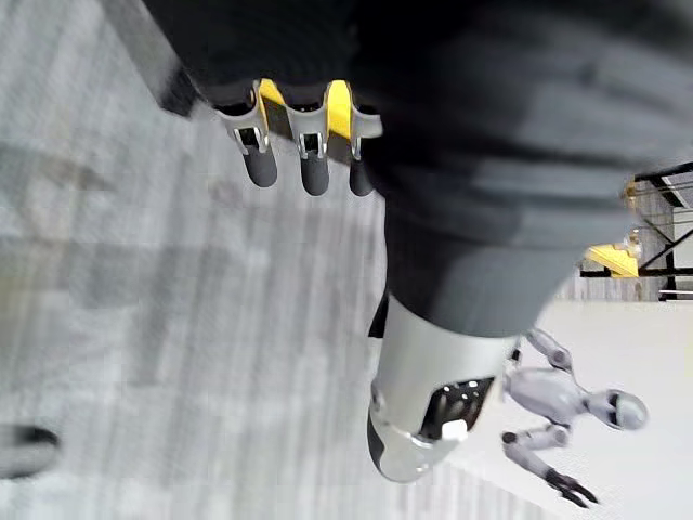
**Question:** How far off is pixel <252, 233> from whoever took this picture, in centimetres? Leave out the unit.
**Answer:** 66.0

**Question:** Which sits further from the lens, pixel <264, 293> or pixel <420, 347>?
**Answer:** pixel <264, 293>

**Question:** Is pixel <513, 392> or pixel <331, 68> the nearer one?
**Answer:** pixel <331, 68>

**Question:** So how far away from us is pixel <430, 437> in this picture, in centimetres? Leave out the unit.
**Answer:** 10.2

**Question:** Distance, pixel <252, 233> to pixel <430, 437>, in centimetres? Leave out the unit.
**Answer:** 61.7

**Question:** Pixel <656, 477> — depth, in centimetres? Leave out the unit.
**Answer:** 55.9

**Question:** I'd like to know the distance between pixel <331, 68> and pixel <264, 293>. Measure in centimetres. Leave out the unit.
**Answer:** 63.4

